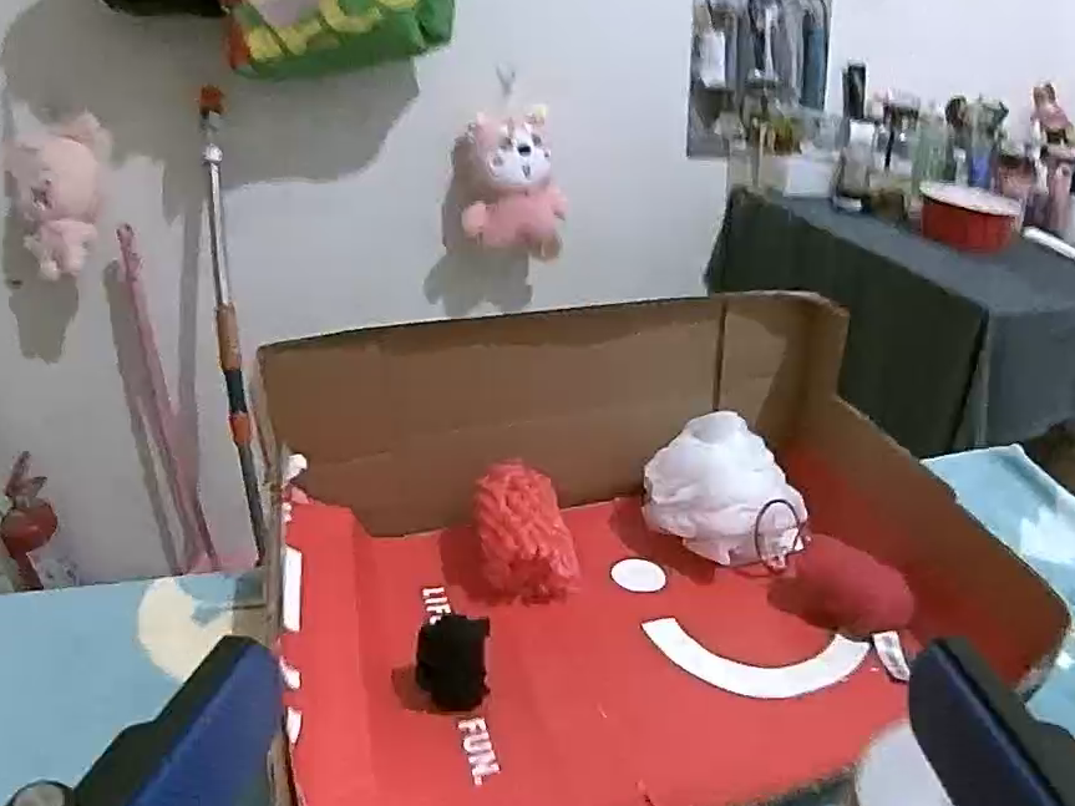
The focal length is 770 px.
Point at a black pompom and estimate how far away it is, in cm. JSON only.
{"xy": [449, 640], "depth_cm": 33.6}
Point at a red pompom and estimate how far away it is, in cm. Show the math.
Location: (517, 523)
Opposite edges: (509, 462), (536, 600)
Span in pixels = √((536 - 509)² + (600 - 462)²) = 141 px
Actual span ≈ 7.9 cm
Depth = focal length × actual span / span in pixels = 770 × 7.9 / 141 = 43.1 cm
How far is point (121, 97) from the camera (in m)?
0.965
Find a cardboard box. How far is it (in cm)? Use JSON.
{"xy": [601, 748], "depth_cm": 32.9}
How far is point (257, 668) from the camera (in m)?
0.100
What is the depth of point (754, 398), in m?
0.509
